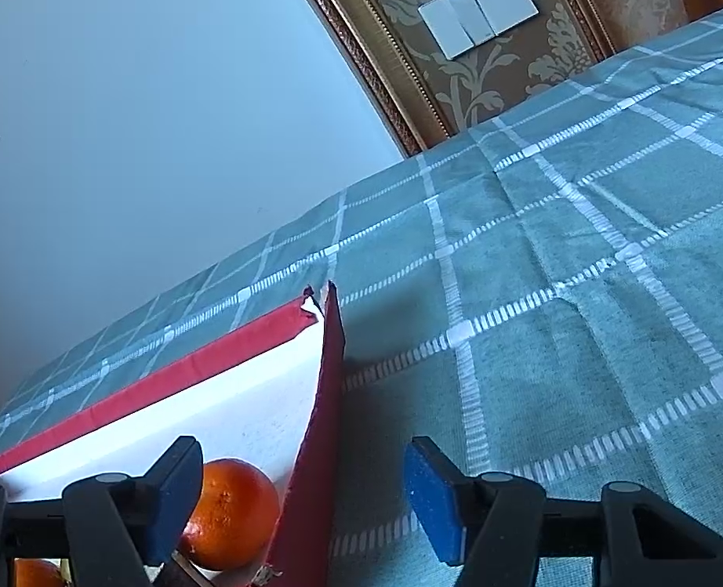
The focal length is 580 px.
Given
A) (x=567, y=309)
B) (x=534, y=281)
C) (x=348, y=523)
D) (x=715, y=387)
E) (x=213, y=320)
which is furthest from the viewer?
(x=213, y=320)

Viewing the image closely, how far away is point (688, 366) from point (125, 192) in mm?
817

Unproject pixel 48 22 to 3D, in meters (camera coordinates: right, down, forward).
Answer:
(-0.459, -0.415, 0.722)

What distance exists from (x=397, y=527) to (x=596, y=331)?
106mm

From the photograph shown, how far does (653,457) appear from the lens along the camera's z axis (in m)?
0.15

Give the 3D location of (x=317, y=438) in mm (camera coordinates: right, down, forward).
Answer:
(-15, 52, 206)

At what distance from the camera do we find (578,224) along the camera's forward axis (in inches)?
11.63

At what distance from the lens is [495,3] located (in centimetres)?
76.4

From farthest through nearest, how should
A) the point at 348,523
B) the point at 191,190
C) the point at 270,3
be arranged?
1. the point at 191,190
2. the point at 270,3
3. the point at 348,523

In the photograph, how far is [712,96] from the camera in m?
0.33

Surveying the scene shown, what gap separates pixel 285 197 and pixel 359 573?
2.424 feet

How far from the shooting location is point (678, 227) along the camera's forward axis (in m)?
0.24

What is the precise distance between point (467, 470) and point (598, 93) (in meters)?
0.41

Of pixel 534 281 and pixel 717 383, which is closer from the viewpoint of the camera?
pixel 717 383

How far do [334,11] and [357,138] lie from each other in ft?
0.65

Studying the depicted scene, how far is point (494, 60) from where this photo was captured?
0.79 meters

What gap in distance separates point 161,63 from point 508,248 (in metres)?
0.67

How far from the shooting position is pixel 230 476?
199 millimetres

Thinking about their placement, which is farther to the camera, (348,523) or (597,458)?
(348,523)

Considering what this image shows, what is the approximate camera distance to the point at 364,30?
74.0cm

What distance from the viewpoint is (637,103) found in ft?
1.27

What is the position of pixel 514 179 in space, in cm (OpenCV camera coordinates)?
(10.8, -8.0, 39.7)

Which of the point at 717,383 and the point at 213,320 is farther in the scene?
the point at 213,320
